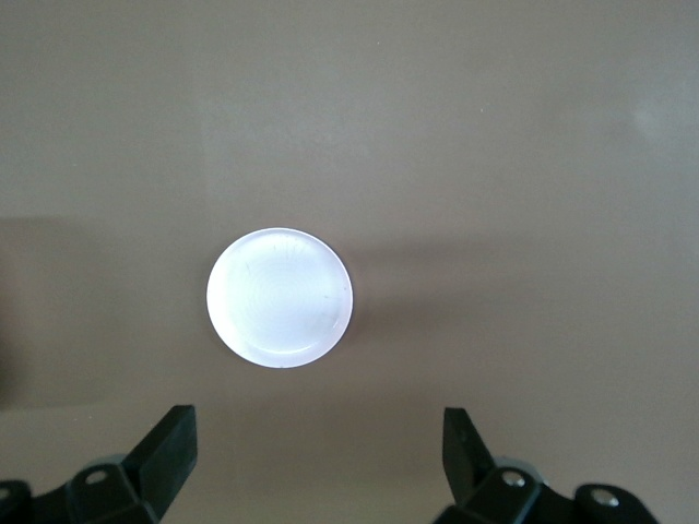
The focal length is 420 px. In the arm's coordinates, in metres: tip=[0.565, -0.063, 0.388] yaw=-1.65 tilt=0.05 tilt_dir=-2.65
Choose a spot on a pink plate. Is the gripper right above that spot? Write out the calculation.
Pink plate: pixel (281, 297)
Spot straight below the gripper: (332, 263)
Error right in the picture ≈ -0.069 m
Error up in the picture ≈ -0.044 m
Picture right, in the arm's axes = (cos(yaw), sin(yaw)) = (cos(-1.65), sin(-1.65)) = (-0.079, -0.997)
Picture up, in the arm's axes = (-sin(yaw), cos(yaw)) = (0.997, -0.079)
Move = error right × picture right + error up × picture up = -0.069 × (-0.079, -0.997) + (-0.044) × (0.997, -0.079) = (-0.038, 0.072) m
New position = tip + move = (0.565, -0.063) + (-0.038, 0.072) = (0.527, 0.009) m
Length of the move = √((-0.038)² + 0.072²) = 0.081 m
Lined up (within 0.02 m)? 0.081 ≥ 0.02, so no
